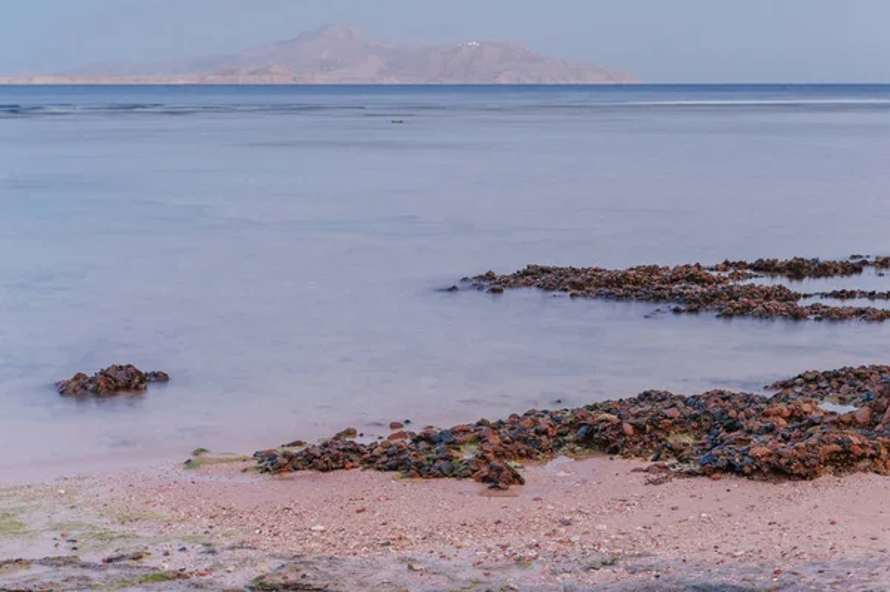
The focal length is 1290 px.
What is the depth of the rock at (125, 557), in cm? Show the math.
Edges: (102, 559), (149, 554)
Physical size ≈ 31.2 cm
Apparent size = sqrt((149 - 102)^2 + (559 - 554)^2) = 47 px
Distance = focal length * physical size / apparent size = 1290 * 31.2 / 47 = 856.3 cm
